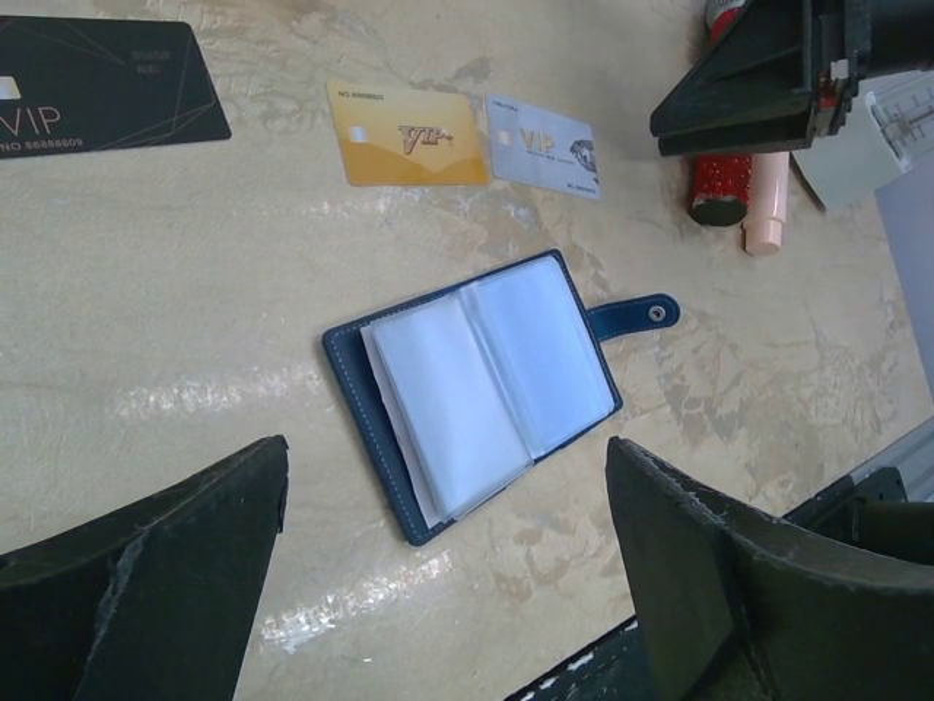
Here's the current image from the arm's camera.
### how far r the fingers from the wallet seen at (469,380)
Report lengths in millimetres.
128 millimetres

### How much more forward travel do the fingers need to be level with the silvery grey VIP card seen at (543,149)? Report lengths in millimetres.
247 millimetres

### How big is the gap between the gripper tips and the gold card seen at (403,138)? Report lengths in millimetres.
202 millimetres

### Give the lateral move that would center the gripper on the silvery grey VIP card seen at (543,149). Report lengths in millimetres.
right: 51 millimetres

